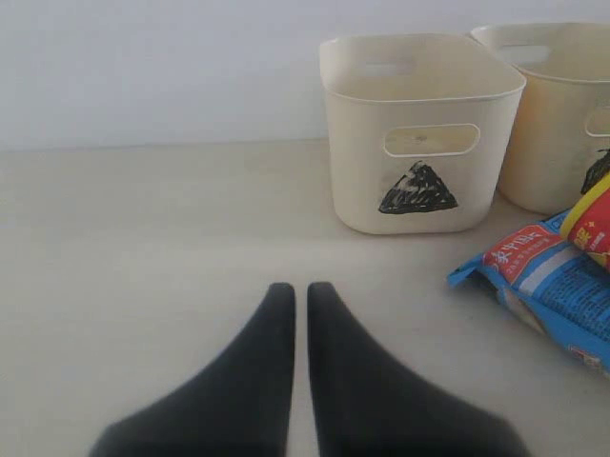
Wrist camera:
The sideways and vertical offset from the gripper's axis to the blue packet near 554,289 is 163 mm right and 88 mm down.
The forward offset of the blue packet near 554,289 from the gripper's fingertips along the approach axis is 171 mm.
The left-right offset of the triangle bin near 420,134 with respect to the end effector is 109 mm right.
